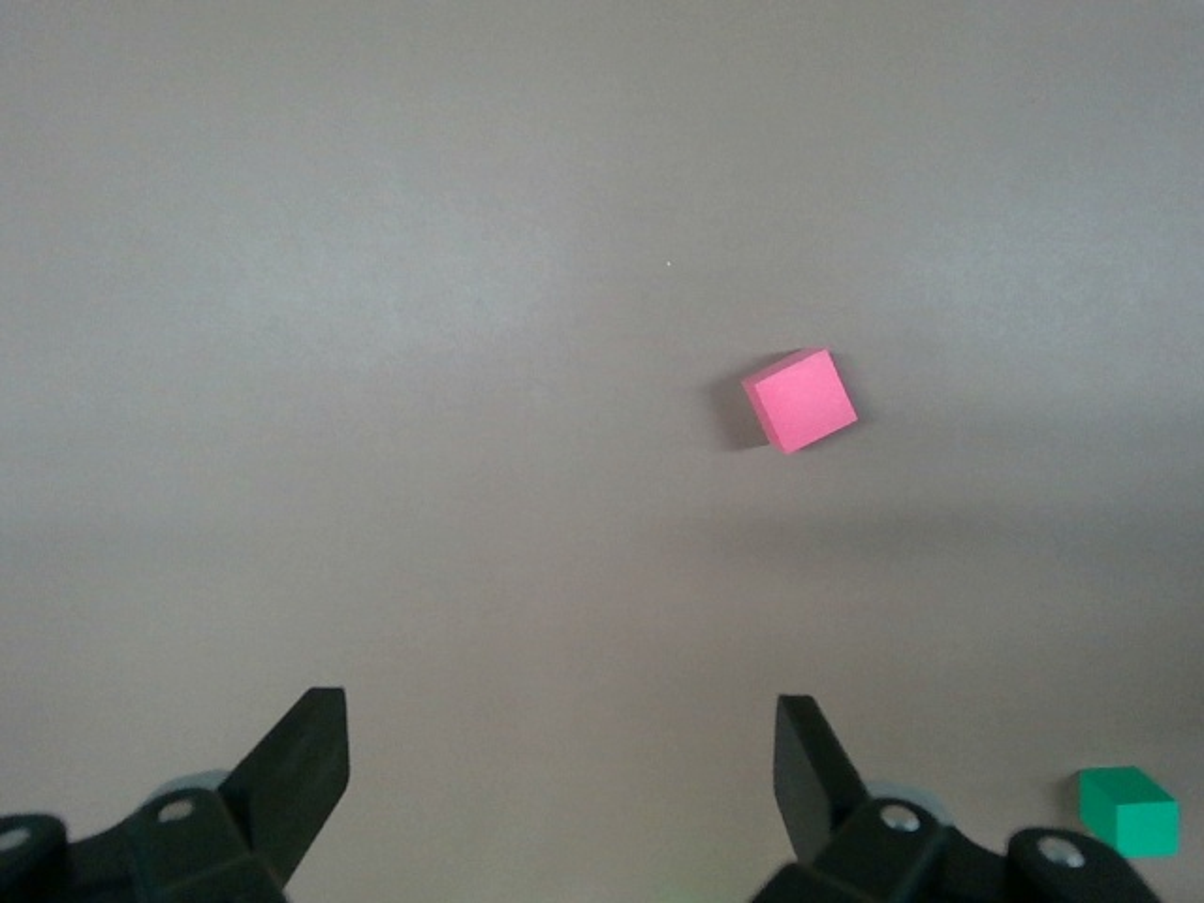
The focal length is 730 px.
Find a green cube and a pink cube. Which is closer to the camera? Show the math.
Green cube: at (1125, 809), depth ≈ 60.0 cm
Pink cube: at (800, 399), depth ≈ 54.3 cm
Depths: 54.3 < 60.0
Closer: pink cube
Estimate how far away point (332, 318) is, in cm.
60.5
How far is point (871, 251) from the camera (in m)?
0.581
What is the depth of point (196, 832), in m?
0.099
